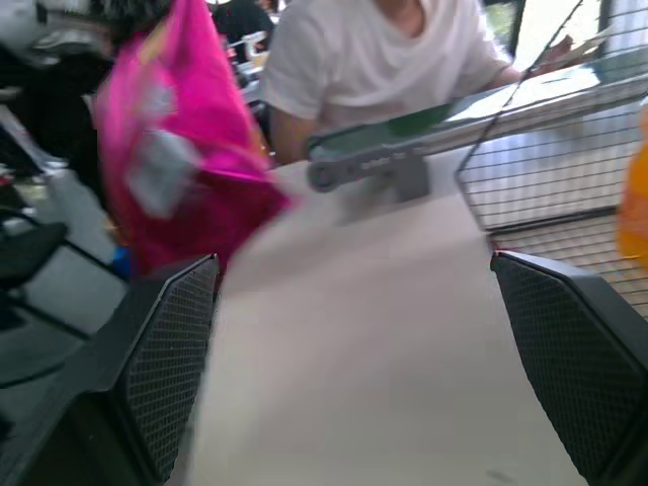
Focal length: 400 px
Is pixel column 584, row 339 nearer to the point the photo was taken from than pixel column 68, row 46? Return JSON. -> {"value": true}
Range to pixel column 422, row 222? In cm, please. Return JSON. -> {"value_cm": 45.0}
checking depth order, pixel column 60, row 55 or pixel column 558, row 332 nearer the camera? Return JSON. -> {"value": "pixel column 558, row 332"}
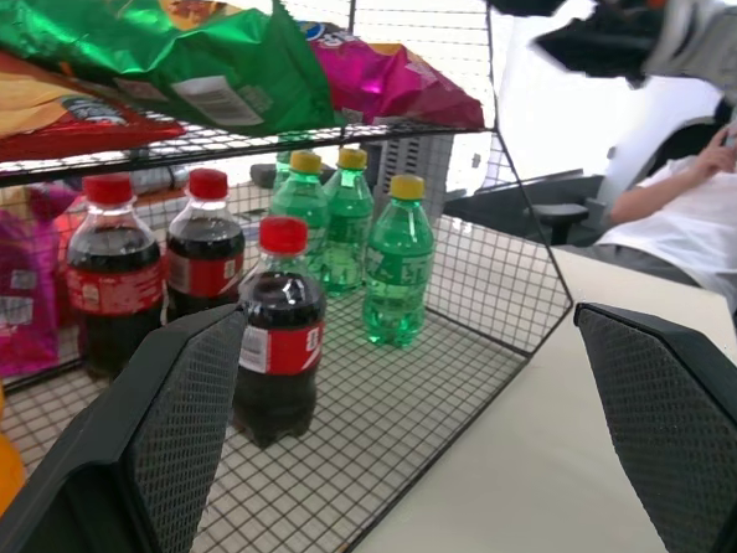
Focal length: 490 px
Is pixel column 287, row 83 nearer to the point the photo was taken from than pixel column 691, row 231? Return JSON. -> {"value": true}
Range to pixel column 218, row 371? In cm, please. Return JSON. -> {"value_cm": 8.6}
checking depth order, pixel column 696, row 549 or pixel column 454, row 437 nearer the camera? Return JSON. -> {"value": "pixel column 696, row 549"}
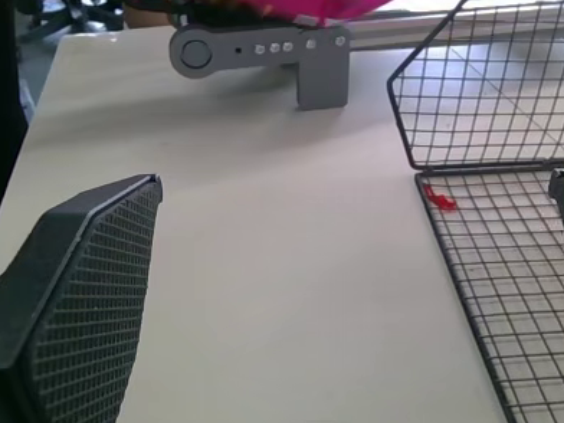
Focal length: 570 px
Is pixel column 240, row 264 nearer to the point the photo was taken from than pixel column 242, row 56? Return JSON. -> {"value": true}
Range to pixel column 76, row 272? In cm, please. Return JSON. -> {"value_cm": 6.8}
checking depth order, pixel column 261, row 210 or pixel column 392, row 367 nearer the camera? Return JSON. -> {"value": "pixel column 392, row 367"}
